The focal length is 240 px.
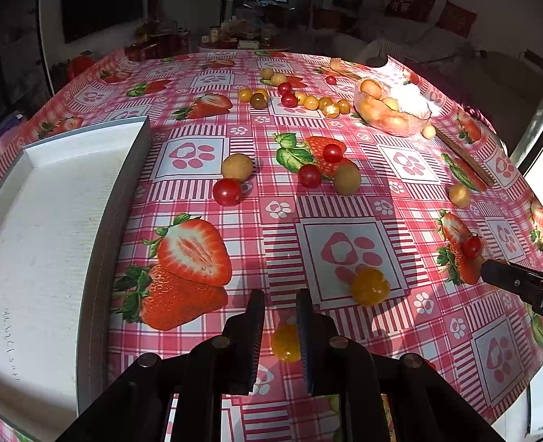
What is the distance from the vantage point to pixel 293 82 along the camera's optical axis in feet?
1.300

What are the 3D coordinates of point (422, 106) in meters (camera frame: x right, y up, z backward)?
(0.240, 0.189, -0.301)

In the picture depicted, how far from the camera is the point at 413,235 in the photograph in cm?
18.8

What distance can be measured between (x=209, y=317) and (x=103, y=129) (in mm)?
234

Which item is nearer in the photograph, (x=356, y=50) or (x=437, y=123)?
(x=437, y=123)

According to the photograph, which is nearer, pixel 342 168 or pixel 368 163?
pixel 342 168

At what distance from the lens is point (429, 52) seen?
111.8 centimetres

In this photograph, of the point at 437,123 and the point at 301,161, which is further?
the point at 437,123

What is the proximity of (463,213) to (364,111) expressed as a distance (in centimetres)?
18.8

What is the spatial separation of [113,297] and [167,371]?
0.320 ft

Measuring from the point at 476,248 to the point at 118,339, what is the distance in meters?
0.298

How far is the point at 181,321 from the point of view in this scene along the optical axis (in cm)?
12.9

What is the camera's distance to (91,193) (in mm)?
182

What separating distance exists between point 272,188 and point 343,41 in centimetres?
251.4

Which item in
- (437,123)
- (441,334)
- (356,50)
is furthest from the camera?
(356,50)

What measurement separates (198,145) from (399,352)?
0.844ft

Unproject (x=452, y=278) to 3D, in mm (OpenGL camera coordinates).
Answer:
(158, -48, -163)

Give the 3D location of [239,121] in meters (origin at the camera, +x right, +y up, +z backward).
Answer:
(-0.039, 0.123, -0.278)

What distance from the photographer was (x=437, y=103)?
1.343 ft

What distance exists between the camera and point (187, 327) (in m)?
0.127

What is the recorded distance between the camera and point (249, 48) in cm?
140.0

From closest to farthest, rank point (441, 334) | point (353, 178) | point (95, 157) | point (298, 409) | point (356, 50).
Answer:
point (298, 409)
point (441, 334)
point (353, 178)
point (95, 157)
point (356, 50)

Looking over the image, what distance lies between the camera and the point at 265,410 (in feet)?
0.331
